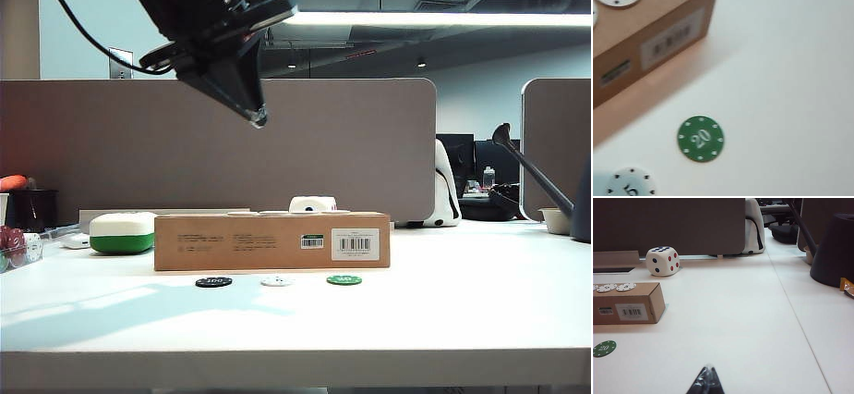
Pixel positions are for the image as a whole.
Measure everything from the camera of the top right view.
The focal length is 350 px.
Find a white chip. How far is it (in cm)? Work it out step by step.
Location: (630, 191)
Edges: (605, 193), (655, 193)
Size in pixels = 655 - 605 = 50 px
True size ≈ 3.8 cm
Depth = focal length × true size / size in pixels = 350 × 3.8 / 50 = 26.6 cm
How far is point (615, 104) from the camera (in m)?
0.290
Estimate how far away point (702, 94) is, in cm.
29.8
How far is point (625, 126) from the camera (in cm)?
28.5
